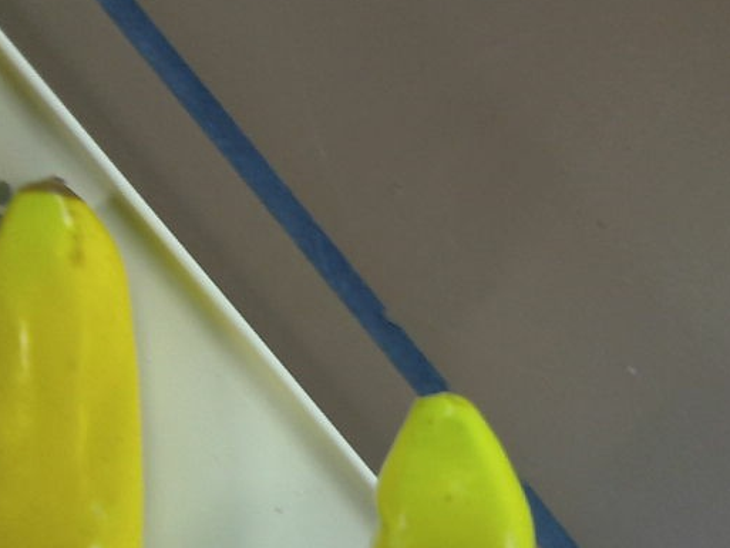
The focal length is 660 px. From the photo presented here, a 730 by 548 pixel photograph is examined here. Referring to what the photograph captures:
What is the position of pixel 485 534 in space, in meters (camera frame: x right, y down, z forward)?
(0.023, 0.049, 0.125)

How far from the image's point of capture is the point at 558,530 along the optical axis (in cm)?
21.6

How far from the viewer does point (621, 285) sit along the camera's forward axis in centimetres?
22.4

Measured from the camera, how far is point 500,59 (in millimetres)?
225

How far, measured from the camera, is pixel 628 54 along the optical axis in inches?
9.05

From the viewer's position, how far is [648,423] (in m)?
0.222

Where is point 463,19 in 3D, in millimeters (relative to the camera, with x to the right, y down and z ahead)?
(34, -87, 225)

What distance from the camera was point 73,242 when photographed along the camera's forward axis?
0.181 metres

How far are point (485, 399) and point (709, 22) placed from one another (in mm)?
158

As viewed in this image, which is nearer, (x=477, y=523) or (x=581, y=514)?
(x=477, y=523)

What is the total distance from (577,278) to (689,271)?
41 millimetres

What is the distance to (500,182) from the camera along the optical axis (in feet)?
0.729

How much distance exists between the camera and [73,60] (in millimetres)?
212

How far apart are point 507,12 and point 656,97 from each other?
61 millimetres

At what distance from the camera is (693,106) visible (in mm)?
231

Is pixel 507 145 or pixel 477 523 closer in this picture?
pixel 477 523

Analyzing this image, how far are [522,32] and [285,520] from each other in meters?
0.179

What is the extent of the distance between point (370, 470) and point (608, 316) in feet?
0.310

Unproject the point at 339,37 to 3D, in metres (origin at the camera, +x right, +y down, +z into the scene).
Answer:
(-0.009, -0.079, 0.220)

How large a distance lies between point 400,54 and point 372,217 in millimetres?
56
